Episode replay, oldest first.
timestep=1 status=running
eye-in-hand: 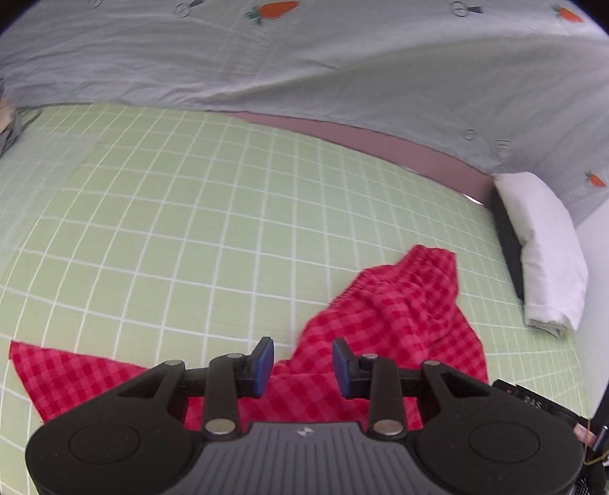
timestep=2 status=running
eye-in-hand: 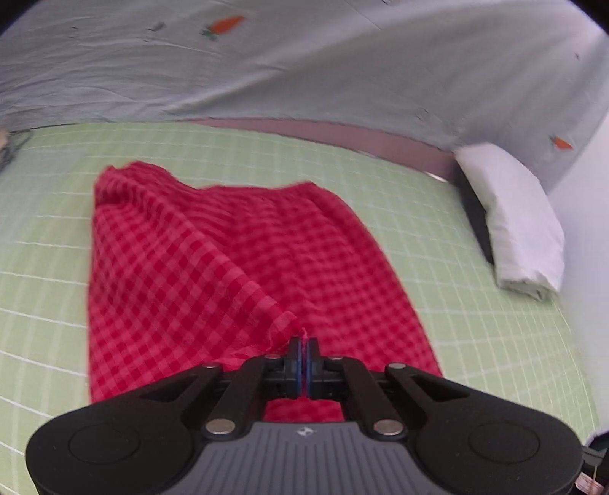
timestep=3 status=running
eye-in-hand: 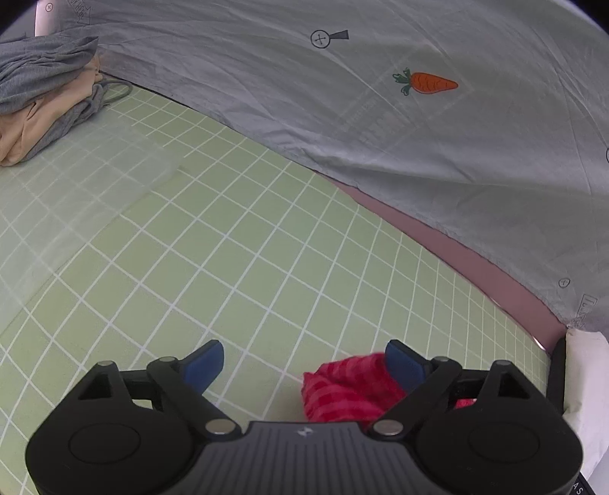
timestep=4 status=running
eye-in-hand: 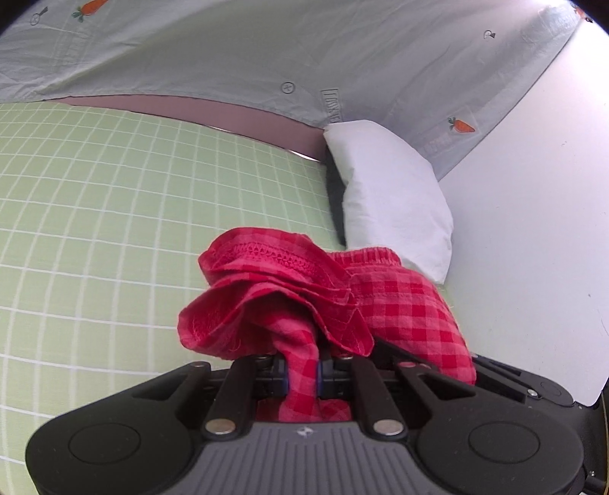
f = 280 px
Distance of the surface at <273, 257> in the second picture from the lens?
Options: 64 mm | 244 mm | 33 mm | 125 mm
244 mm
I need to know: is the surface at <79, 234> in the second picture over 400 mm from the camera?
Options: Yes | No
No
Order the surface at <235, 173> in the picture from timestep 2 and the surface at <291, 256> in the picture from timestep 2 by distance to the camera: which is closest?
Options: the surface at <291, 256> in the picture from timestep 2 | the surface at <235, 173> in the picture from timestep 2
the surface at <291, 256> in the picture from timestep 2
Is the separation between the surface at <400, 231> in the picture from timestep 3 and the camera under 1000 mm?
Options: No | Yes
Yes
